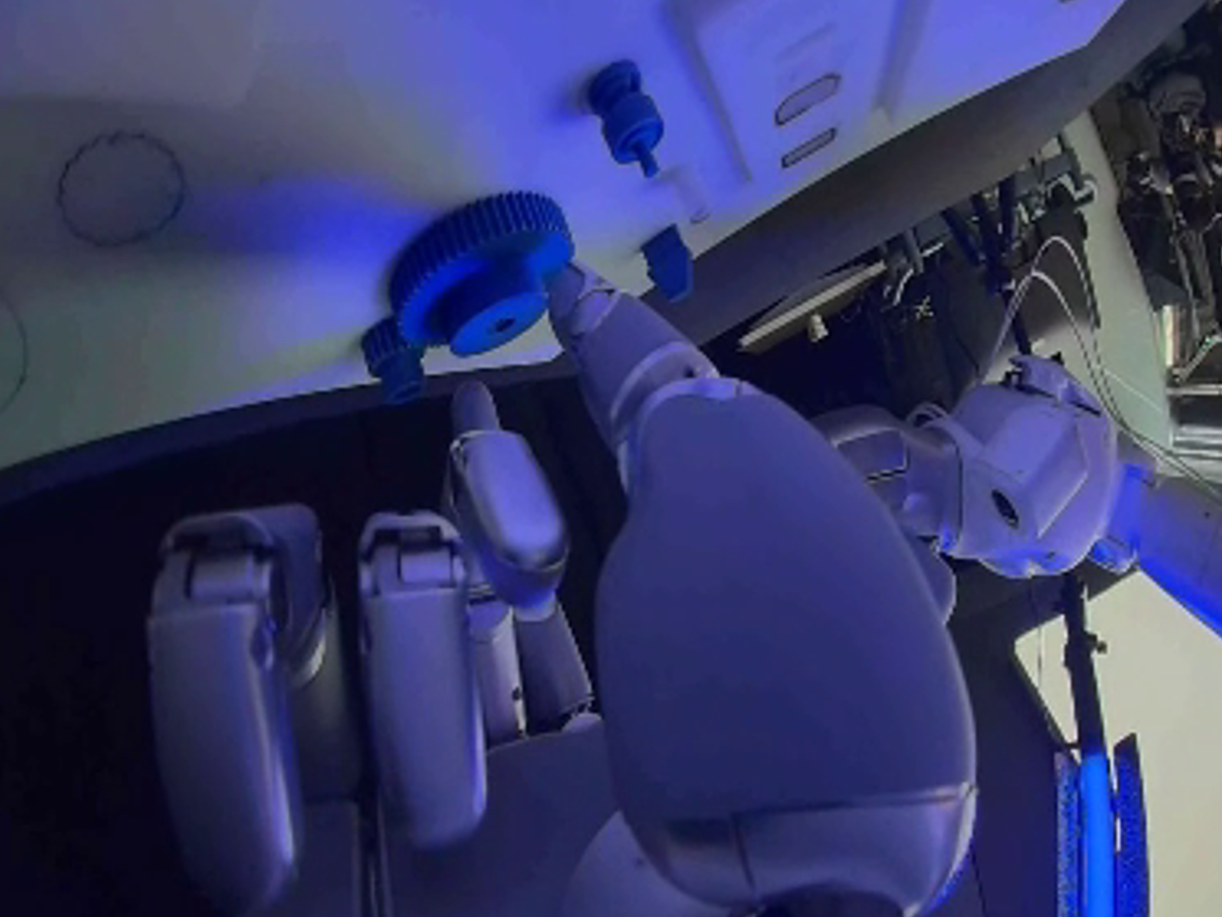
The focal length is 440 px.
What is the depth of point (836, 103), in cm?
11.9
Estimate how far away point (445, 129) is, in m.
0.08
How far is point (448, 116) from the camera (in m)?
0.08
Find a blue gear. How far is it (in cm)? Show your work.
Position in the image: (474, 281)
Opposite edges: (395, 319), (565, 234)
Size in pixels = sqrt((565 - 395)**2 + (319 - 234)**2) = 190 px
Actual size ~ 5.5 cm
Distance from the camera = focal length * actual size / size in pixels = 440 * 5.5 / 190 = 12.7 cm
